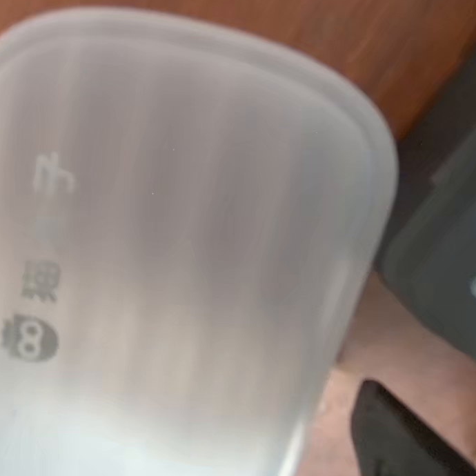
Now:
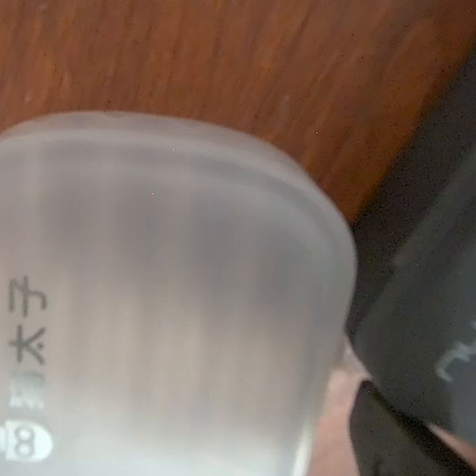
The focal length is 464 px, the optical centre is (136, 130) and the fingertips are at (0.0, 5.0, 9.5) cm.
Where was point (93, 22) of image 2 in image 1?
out of view
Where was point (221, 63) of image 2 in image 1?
out of view
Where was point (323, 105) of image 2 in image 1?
[368, 27]
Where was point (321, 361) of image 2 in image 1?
[344, 295]
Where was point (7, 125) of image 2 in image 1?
[43, 16]
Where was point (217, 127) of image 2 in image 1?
[260, 37]
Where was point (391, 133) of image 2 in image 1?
[436, 62]
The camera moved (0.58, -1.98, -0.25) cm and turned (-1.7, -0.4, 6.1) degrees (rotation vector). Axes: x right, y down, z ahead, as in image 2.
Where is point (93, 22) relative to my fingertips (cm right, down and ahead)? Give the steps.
Same point in image 1: out of view, so can't triangulate
Depth: about 8.3 cm
Right of the camera = (x - centre x) * depth / focal length = (93 - 136) * 8.3 / 464 = -0.8 cm
Down from the camera = (y - centre y) * depth / focal length = (22 - 130) * 8.3 / 464 = -1.9 cm
From the fingertips = (right, down, depth) - fingertips = (-0.8, -1.9, 8.3) - (0.0, 5.0, 9.5) = (-0.8, -6.9, -1.2) cm
Is that point where the fingertips would close? no
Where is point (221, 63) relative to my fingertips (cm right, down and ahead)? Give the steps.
Same point in image 1: out of view, so can't triangulate
Depth: about 8.4 cm
Right of the camera = (x - centre x) * depth / focal length = (221 - 136) * 8.4 / 464 = 1.5 cm
Down from the camera = (y - centre y) * depth / focal length = (63 - 130) * 8.4 / 464 = -1.2 cm
From the fingertips = (right, down, depth) - fingertips = (1.5, -1.2, 8.4) - (0.0, 5.0, 9.5) = (1.5, -6.2, -1.1) cm
Is that point where the fingertips would close? no
